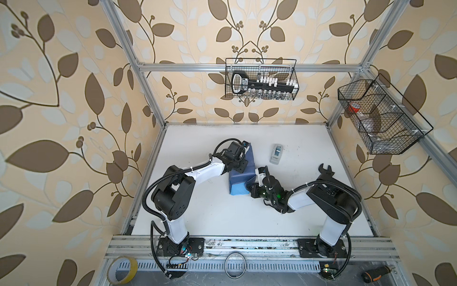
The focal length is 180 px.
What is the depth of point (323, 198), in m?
0.49
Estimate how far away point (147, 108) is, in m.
1.09
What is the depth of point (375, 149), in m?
0.67
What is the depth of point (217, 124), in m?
1.23
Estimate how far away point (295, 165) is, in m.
1.01
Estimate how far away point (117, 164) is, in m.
0.81
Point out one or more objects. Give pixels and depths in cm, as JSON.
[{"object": "yellow tape roll", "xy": [121, 270], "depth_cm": 71.3}, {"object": "black socket set holder", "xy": [263, 86], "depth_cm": 84.6}, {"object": "orange handled screwdriver", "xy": [370, 275], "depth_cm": 66.6}, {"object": "grey cable loop", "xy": [225, 262], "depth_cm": 72.0}]
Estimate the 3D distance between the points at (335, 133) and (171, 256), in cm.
120.6
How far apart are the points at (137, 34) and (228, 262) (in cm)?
110.1
